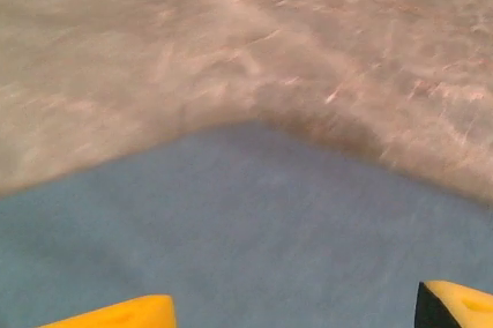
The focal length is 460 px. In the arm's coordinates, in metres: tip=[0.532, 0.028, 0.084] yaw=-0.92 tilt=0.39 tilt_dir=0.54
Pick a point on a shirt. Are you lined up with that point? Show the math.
Shirt: at (283, 252)
Going straight down, the gripper lands at: (287, 225)
Offset right in the picture ≈ -0.002 m
Offset up in the picture ≈ -0.010 m
Picture right, in the arm's axes = (cos(yaw), sin(yaw)) = (cos(-0.92), sin(-0.92)) = (0.606, -0.796)
Picture up, in the arm's axes = (-sin(yaw), cos(yaw)) = (0.796, 0.606)
Move = offset right * picture right + offset up * picture up = -0.002 * (0.606, -0.796) + (-0.010) * (0.796, 0.606) = (-0.009, -0.004) m
Target = tip + move = (0.532, 0.028) + (-0.009, -0.004) = (0.523, 0.024) m
Distance to move = sqrt((-0.009)^2 + (-0.004)^2) = 0.010 m
Lined up (within 0.02 m)? 0.010 < 0.02, so yes
